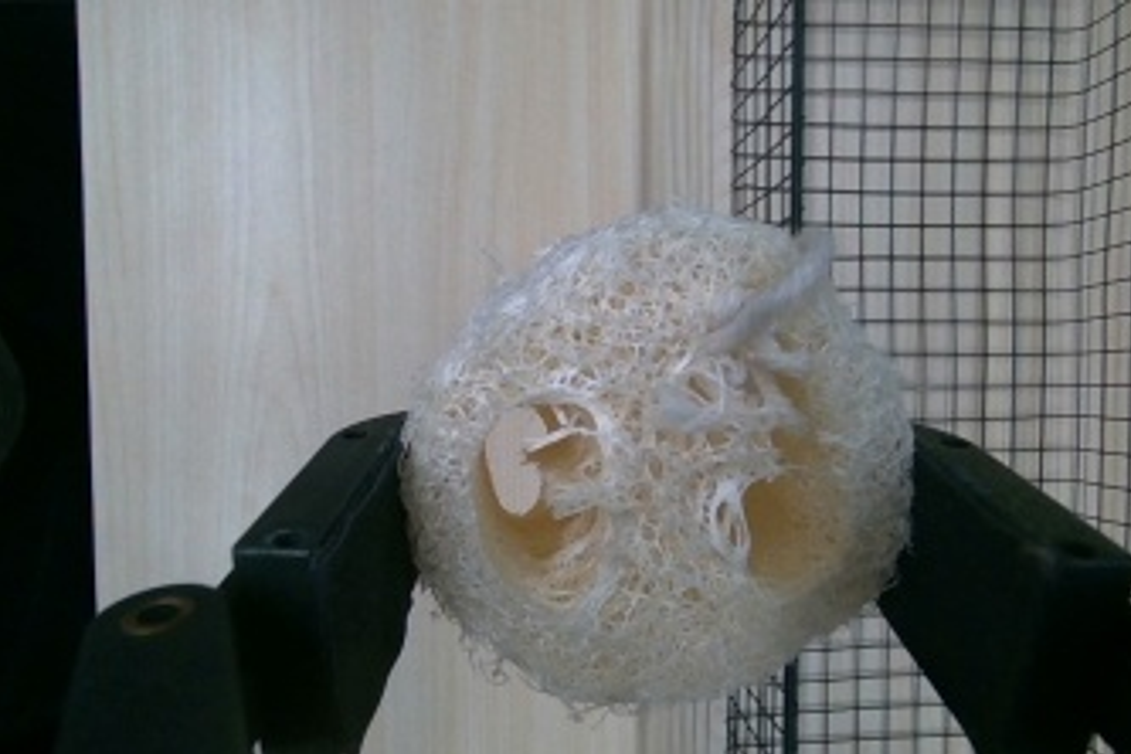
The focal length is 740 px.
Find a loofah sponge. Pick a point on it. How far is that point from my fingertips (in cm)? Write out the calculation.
Where the fingertips would meet: pixel (627, 450), depth ≈ 11.2 cm
Loofah sponge: pixel (657, 467), depth ≈ 8.0 cm
Forward = object depth − fingertip depth = 8.0 − 11.2 = -3.2 cm
Right of the fingertips ≈ 0.1 cm
Down from the fingertips ≈ 0.0 cm
Straight-line distance = √(forward² + right² + down²) = √((-3.2)² + 0.1² + 0.0²) = 3.2 cm
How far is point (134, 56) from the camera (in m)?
0.27
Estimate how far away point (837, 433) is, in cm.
8.3
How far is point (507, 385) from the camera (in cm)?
8.1
